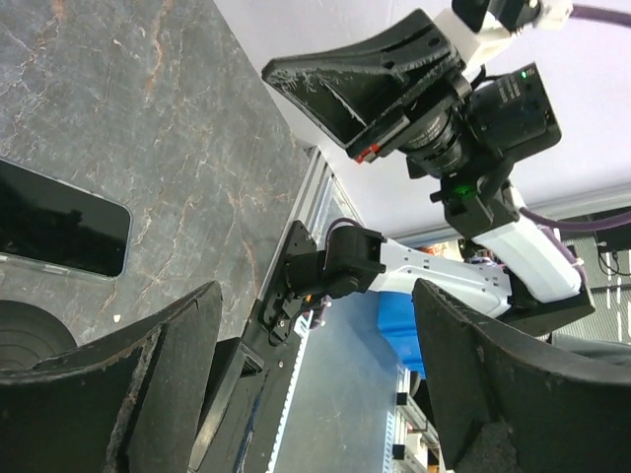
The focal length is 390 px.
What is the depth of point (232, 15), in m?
0.610
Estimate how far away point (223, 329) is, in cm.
45.6
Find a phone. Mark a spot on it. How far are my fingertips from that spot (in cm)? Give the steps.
Where the fingertips would meet: at (316, 286), depth ≈ 14.9 cm
Phone: at (60, 229), depth ≈ 31.2 cm
Forward = object depth - fingertip depth = 31.2 - 14.9 = 16.3 cm
Right of the fingertips ≈ -21.1 cm
Down from the fingertips ≈ -2.6 cm
Straight-line distance = sqrt(forward^2 + right^2 + down^2) = sqrt(16.3^2 + (-21.1)^2 + (-2.6)^2) = 26.8 cm
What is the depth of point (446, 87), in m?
0.263
